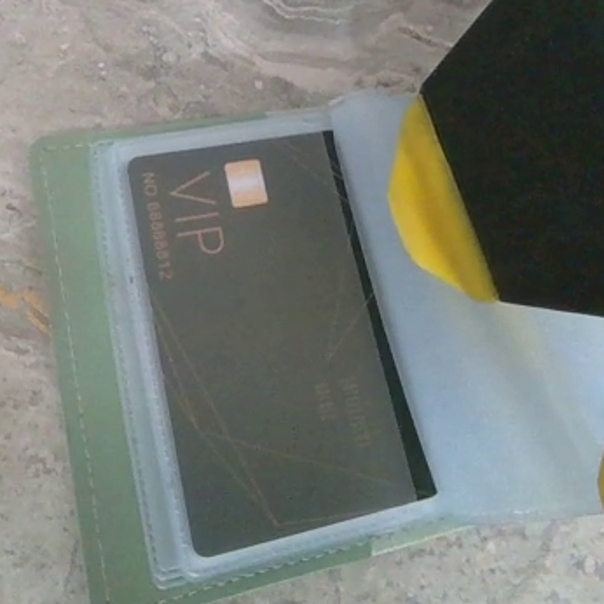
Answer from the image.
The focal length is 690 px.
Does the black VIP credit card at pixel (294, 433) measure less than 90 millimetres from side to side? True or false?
true
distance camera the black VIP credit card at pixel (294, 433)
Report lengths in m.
Looks like 0.144 metres.
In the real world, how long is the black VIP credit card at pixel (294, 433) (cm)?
I make the black VIP credit card at pixel (294, 433) about 8.5 centimetres.
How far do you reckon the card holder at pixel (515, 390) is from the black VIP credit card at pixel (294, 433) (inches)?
2.1 inches or so.
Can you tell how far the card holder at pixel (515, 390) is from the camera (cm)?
Looks like 15.5 centimetres.
